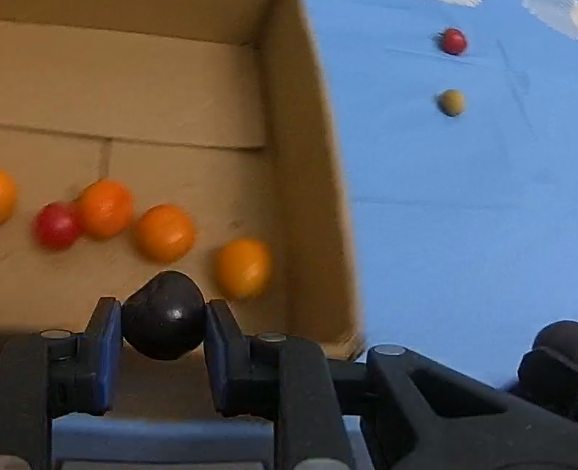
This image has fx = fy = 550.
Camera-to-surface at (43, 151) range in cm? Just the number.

38.4

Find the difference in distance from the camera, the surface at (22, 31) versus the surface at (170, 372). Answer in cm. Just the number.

16.9

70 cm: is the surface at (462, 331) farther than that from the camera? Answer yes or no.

No.

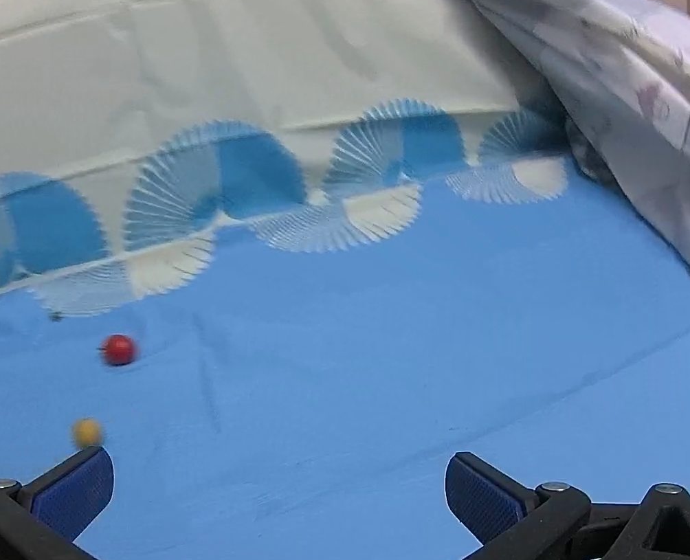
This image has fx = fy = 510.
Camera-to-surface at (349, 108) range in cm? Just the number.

74.7

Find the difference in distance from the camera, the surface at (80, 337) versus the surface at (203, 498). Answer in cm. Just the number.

17.8

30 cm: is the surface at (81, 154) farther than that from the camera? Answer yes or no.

Yes.

